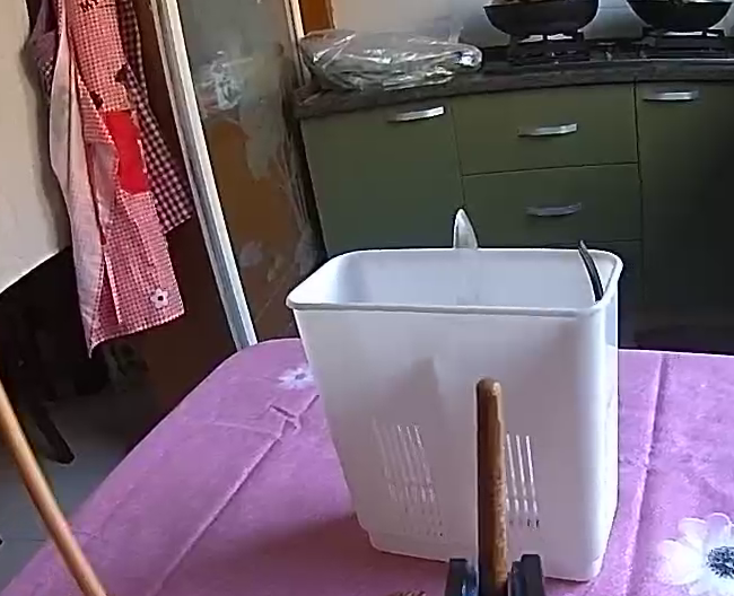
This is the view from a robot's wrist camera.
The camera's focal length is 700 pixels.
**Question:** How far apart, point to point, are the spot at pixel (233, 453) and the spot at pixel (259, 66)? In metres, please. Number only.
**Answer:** 1.38

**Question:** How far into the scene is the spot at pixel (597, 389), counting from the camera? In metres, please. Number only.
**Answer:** 0.27

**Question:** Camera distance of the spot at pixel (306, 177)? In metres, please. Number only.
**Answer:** 1.97

